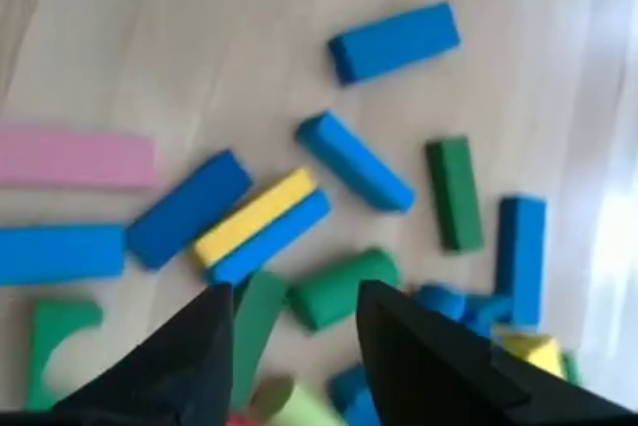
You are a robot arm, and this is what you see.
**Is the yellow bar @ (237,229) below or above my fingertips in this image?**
The yellow bar @ (237,229) appears above the fingertips in the image.

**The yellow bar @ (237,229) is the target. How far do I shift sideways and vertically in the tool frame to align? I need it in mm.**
To center the yellow bar @ (237,229) on the tool axis, the gripper moves 14 mm left and 37 mm down.

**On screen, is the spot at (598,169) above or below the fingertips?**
The spot at (598,169) appears above the fingertips in the image.

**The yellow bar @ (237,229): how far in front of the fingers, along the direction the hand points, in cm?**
15.0 cm in the pointing direction.

